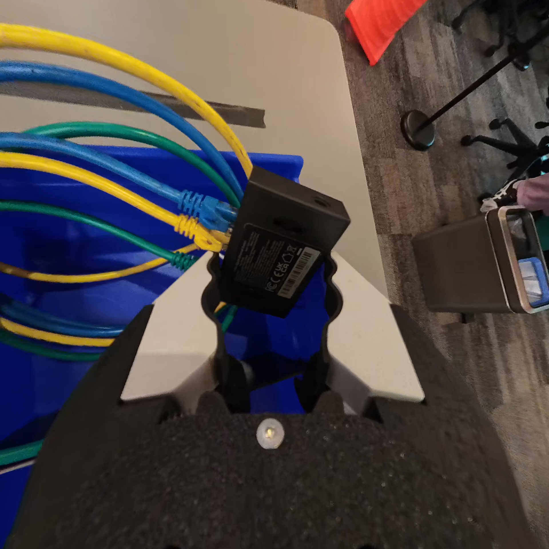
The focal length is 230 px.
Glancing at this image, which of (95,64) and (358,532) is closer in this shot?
(358,532)

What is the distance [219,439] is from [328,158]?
1.024ft

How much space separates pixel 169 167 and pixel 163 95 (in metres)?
0.158

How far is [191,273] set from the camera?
109 millimetres

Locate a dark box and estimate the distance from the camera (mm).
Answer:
(475,267), 986 mm

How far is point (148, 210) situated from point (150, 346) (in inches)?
2.72

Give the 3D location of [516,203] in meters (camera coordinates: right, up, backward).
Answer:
(1.378, 0.402, -1.309)

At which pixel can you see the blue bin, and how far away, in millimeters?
(89, 193), 146 millimeters

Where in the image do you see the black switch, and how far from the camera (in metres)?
(285, 237), 0.118 metres

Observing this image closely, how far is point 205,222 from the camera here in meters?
0.116

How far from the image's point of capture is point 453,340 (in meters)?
1.243

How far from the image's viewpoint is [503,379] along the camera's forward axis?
132.4cm

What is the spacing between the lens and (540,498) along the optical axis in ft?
4.205

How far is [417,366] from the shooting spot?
0.067 m

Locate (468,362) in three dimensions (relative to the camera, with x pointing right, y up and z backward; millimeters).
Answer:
(1053, -481, -1252)

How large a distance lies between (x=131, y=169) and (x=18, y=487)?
0.227m

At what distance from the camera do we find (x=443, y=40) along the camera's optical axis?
62.87 inches

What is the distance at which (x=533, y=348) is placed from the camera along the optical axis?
1.453 meters

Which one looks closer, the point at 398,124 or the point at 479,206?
the point at 398,124

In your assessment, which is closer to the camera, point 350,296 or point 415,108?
point 350,296
